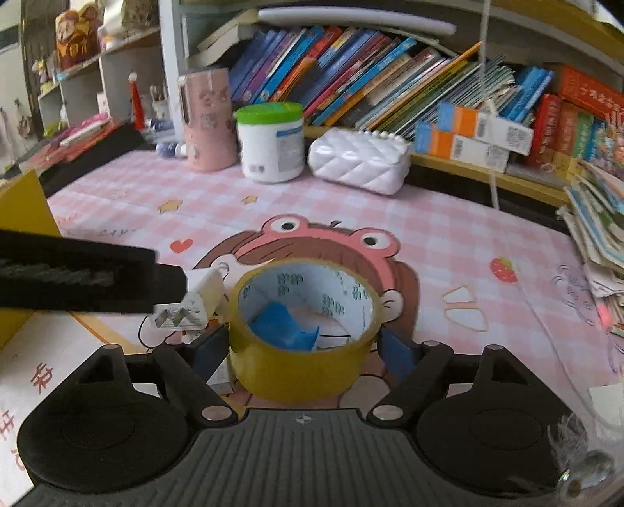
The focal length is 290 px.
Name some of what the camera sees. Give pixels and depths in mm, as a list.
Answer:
- yellow tape roll (304, 331): 164 mm

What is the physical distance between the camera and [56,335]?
0.189 meters

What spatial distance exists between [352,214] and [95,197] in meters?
0.429

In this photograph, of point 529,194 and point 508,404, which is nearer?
point 508,404

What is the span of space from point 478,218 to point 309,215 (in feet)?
0.705

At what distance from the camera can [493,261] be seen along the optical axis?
254 millimetres

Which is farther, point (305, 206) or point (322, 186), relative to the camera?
point (322, 186)

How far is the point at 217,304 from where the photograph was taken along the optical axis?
0.196 metres

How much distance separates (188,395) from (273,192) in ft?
1.079

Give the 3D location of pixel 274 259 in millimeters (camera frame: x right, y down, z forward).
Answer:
(-25, 0, 265)

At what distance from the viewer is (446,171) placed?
0.381 meters

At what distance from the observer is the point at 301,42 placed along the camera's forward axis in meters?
0.399

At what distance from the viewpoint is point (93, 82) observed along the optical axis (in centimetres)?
81.0

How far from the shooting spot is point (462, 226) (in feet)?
0.996

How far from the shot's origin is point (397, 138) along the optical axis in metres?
0.392

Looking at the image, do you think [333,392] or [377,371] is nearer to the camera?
[333,392]

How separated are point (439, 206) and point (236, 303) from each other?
0.987ft

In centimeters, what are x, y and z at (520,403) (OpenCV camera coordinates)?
(5.3, 3.5, 5.0)
